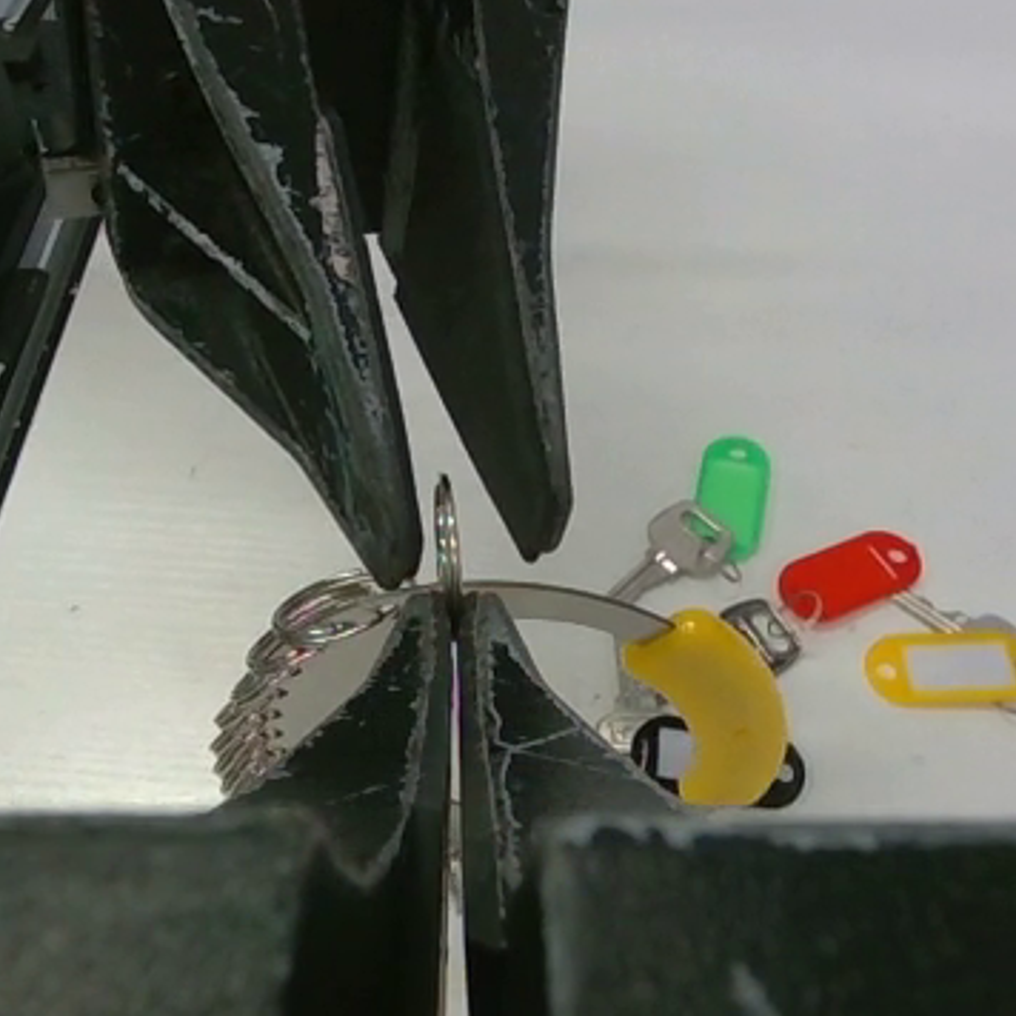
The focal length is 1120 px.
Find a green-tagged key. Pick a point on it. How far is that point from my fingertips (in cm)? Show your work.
Where the fingertips would meet: at (459, 614), depth ≈ 14.9 cm
Green-tagged key: at (737, 469), depth ≈ 36.1 cm
Forward = object depth - fingertip depth = 36.1 - 14.9 = 21.2 cm
Right of the fingertips ≈ 8.8 cm
Down from the fingertips ≈ -2.3 cm
Distance = √(forward² + right² + down²) = √(21.2² + 8.8² + (-2.3)²) = 23.1 cm
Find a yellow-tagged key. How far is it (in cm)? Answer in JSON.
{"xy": [706, 669], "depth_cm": 17.8}
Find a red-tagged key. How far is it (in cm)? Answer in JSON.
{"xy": [857, 572], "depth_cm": 33.9}
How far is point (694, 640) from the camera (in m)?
0.18
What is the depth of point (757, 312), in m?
0.41
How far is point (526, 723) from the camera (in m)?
0.10
